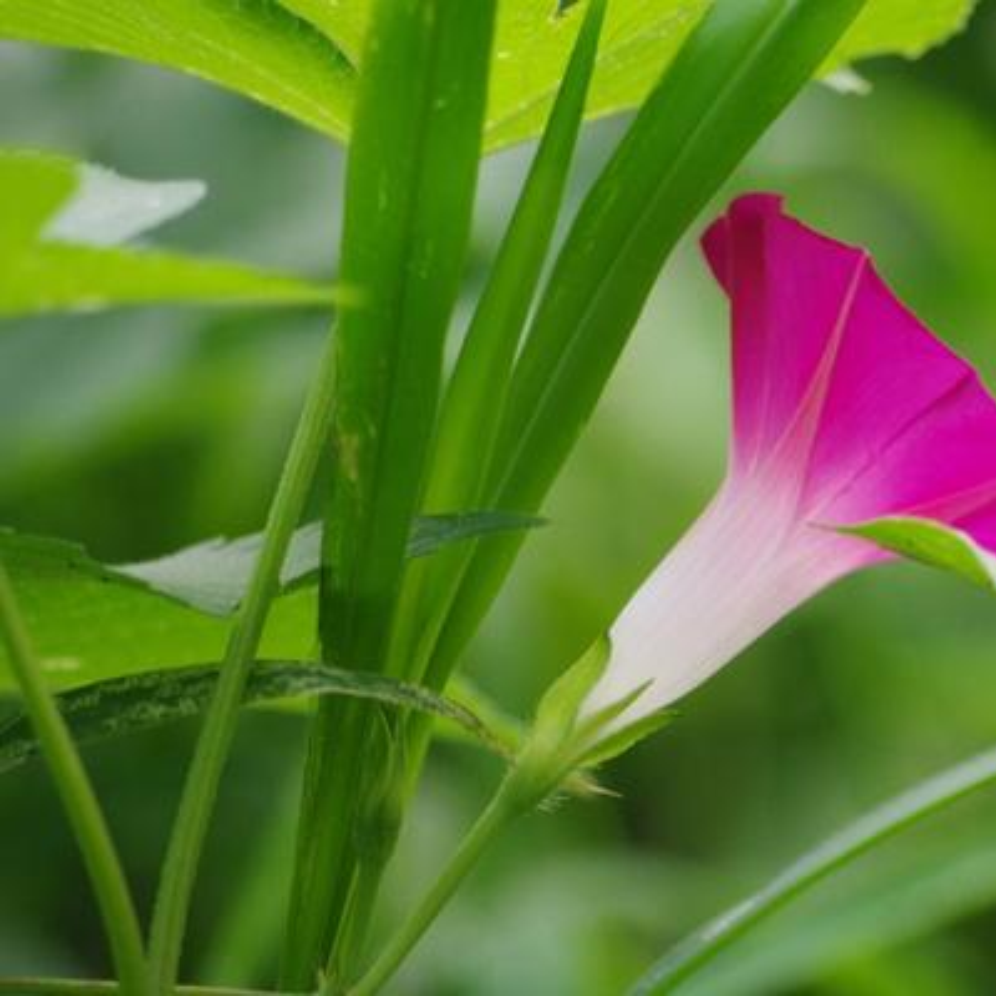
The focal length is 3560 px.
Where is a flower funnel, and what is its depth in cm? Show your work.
Position in the image: (832, 459)
Endpoints: (628, 718), (927, 329)
Span in pixels = sqrt((927 - 628)^2 + (718 - 329)^2) = 491 px
True span ≈ 5.4 cm
Distance = focal length * true span / span in pixels = 3560 * 5.4 / 491 = 39.2 cm
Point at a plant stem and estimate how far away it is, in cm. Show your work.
Position in the image: (235, 683)
Endpoints: (155, 977), (329, 344)
Span in pixels = sqrt((329 - 155)^2 + (977 - 344)^2) = 656 px
True span ≈ 6.4 cm
Distance = focal length * true span / span in pixels = 3560 * 6.4 / 656 = 34.7 cm
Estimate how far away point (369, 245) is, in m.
0.358
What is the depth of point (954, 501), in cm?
39.3
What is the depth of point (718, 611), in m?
0.390
